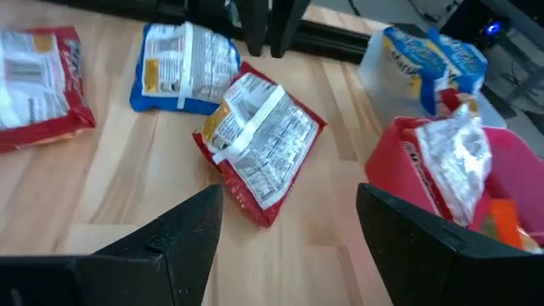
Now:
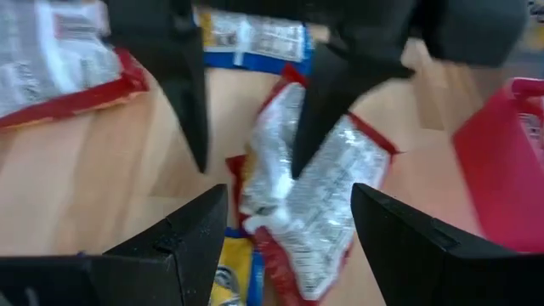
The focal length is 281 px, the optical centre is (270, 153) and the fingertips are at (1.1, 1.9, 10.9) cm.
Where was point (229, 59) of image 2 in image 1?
[172, 103]
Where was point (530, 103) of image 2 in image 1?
[406, 133]
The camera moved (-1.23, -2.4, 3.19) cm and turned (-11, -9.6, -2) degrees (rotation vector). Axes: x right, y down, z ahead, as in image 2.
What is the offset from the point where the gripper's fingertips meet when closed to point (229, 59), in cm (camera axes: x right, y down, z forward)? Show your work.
Match in image 1: (172, 103)
Lens distortion: small
With the camera's turn undone = (172, 103) rotated by (11, 9.6, 2) degrees = (221, 45)
Parallax in y = 45 - 59 = -14 px
Pixels from centre = 45 - 153 = -108 px
Depth = (focal length * move down - pixels from centre * move ahead) / parallax = (281 * (-2.4) - (-108) * 3.19) / (-14) = (-674.4 - (-344.52)) / (-14) = -329.88 / (-14) = 23.6 cm
Right of the camera = (x - centre x) * depth / focal length = (229 - 270) * 23.6 / 281 = -3.4 cm
Down from the camera = (y - centre y) * depth / focal length = (59 - 153) * 23.6 / 281 = -7.9 cm
From the fingertips = (right, down, depth) - fingertips = (-3.4, -7.9, 23.6) - (1.1, 1.9, 10.9) = (-4.5, -9.8, 12.7) cm
Between the fingers? no
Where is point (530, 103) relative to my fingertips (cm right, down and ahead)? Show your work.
Match in image 1: (406, 133)
Lens distortion: small
With the camera's turn undone = (406, 133) rotated by (11, 9.6, 2) degrees = (478, 78)
Parallax in x = 478 - 530 = -52 px
Pixels from centre = 478 - 270 = 208 px
Depth = (focal length * move right - pixels from centre * move ahead) / parallax = (281 * (-1.23) - 208 * 3.19) / (-52) = (-345.63 - 663.52) / (-52) = -1009.15 / (-52) = 19.4 cm
Right of the camera: about 18.3 cm
Down from the camera: about -3.5 cm
From the fingertips = (right, down, depth) - fingertips = (18.3, -3.5, 19.4) - (1.1, 1.9, 10.9) = (17.2, -5.4, 8.5) cm
Between the fingers? no
